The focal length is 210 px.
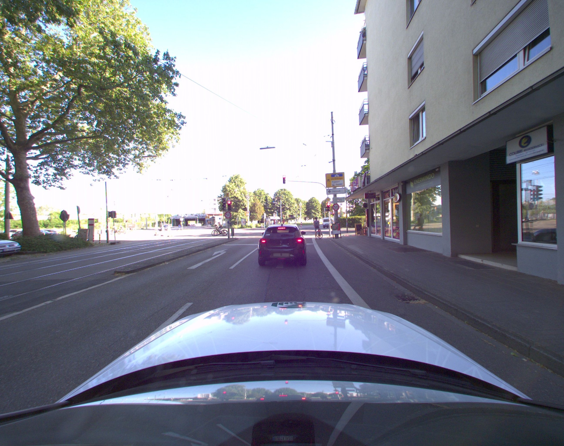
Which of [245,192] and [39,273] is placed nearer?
[39,273]

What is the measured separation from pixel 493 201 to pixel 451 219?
160 centimetres

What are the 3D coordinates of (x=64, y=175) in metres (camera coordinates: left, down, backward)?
(18.01, -3.70, -17.13)

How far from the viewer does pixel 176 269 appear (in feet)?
22.6

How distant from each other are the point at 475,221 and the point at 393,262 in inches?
122

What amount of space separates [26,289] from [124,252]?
7.30 meters

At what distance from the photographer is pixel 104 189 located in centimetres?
1924

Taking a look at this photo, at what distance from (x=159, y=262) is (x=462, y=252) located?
1055 centimetres

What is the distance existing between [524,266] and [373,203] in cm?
1226

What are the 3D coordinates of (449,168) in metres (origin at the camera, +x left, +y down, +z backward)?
(-5.45, -1.74, -7.03)

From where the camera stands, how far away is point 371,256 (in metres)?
8.03

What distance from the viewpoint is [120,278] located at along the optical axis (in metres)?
5.82

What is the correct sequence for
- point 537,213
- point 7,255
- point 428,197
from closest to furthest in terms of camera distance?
point 537,213
point 428,197
point 7,255

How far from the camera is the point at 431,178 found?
8.28 meters

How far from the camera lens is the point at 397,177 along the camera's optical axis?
9719 millimetres

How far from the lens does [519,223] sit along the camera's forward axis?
16.0ft

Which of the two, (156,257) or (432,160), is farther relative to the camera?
(156,257)

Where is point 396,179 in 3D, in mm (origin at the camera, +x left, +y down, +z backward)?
(-5347, -2000, -10202)

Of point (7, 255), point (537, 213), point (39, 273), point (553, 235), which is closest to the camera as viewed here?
point (553, 235)

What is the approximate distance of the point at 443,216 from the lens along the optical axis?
7.33 meters

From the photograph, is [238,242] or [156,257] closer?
[156,257]

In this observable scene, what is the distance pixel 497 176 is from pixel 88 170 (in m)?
33.3

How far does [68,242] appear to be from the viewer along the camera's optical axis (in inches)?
581
